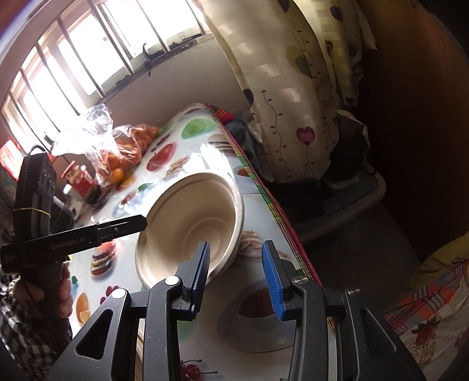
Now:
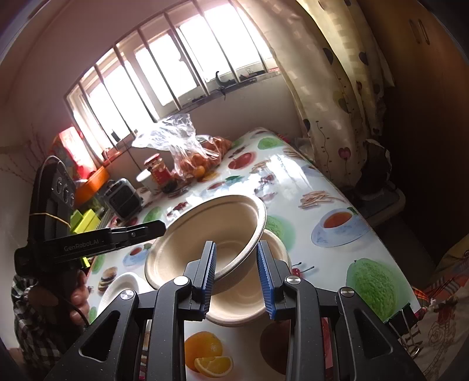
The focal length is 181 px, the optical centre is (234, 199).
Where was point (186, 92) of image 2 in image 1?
[113, 75]
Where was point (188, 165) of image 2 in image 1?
[102, 170]
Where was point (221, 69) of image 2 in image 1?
[149, 39]
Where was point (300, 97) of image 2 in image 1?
[237, 59]
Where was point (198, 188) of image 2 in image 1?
[116, 199]
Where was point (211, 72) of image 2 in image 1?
[139, 46]
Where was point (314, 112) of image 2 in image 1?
[258, 79]
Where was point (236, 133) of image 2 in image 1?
[167, 114]
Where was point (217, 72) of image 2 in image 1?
[145, 44]
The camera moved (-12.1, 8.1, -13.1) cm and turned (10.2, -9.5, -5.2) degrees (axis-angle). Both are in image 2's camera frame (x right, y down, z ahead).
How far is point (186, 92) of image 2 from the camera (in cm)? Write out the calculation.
Match in image 1: (113, 75)
Lens distortion: too large to triangulate
Depth by eye: about 72.3 cm
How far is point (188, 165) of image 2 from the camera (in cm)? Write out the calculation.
Match in image 1: (102, 170)
Lens distortion: too large to triangulate
Depth by eye: about 57.4 cm
